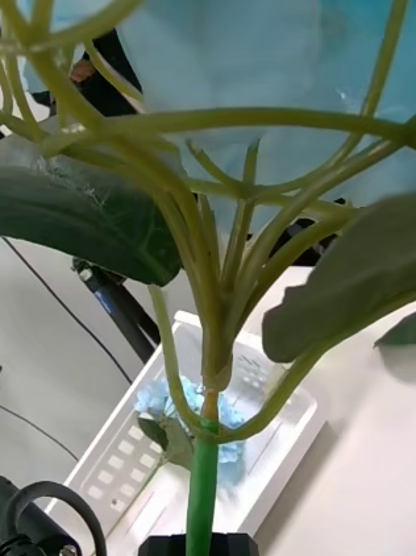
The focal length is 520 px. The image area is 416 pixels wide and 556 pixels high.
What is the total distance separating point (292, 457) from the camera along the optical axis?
53.8cm

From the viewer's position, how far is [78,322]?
2.135 meters

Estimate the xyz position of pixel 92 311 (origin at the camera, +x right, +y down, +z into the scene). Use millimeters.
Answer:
(-483, 141, 2152)

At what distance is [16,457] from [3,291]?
2.203ft

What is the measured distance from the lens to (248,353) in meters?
0.584

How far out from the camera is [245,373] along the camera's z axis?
59.8 centimetres

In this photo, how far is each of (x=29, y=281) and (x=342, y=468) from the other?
68.73 inches

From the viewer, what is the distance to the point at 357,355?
60.7 cm

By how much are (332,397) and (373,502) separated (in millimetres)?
141

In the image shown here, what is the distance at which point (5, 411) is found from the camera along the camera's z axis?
2.019 metres

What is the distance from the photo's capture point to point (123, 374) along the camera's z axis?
2.243 m

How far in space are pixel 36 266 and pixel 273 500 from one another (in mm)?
1703

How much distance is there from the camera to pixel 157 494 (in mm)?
715

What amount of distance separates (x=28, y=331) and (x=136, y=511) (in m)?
1.468

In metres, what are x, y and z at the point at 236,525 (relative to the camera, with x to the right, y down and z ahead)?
(0.029, 0.254, 0.525)

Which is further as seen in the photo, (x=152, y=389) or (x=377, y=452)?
(x=152, y=389)

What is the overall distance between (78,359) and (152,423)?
4.973ft

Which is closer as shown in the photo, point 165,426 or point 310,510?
point 310,510

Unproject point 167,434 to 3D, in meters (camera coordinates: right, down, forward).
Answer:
(-0.055, 0.215, 0.706)

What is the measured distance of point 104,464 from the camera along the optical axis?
0.726 metres
